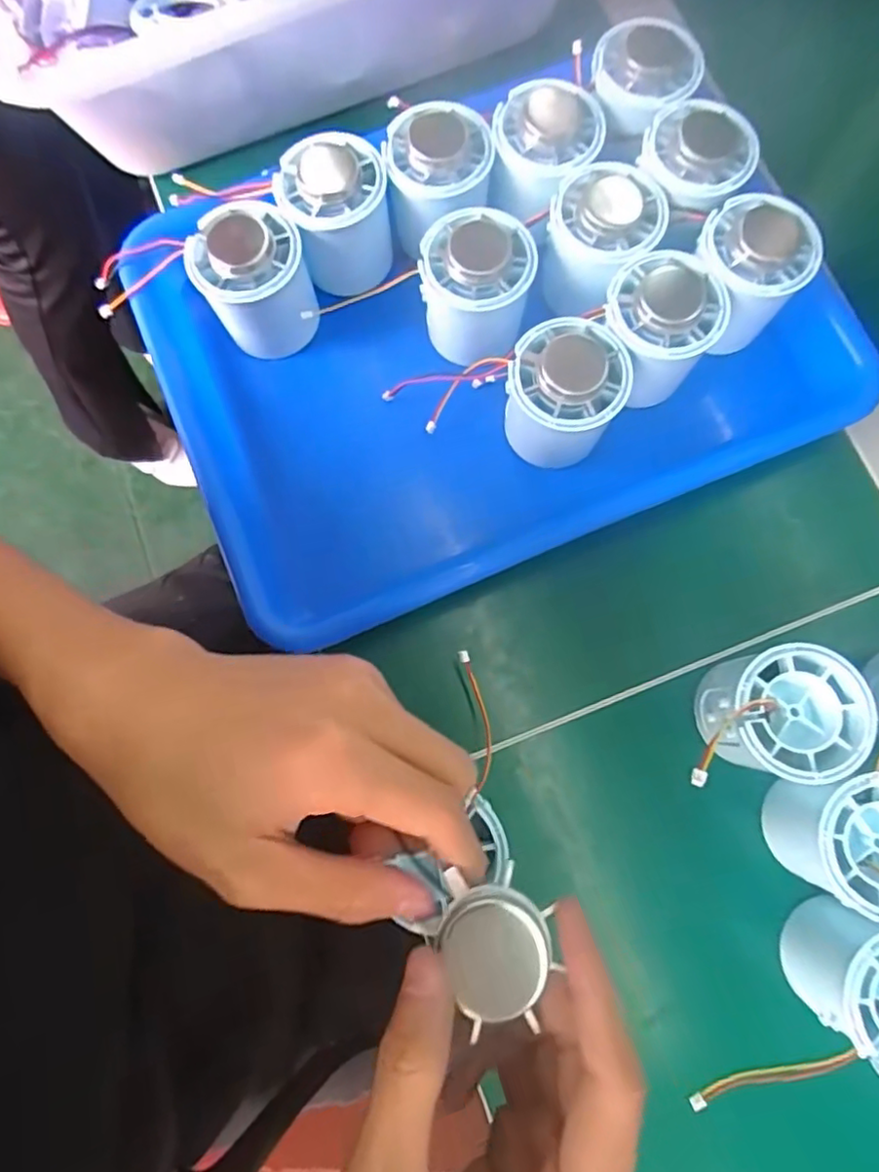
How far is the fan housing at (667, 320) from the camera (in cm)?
30.5
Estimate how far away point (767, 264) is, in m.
0.283
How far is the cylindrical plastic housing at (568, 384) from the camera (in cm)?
30.1
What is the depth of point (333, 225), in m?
0.301
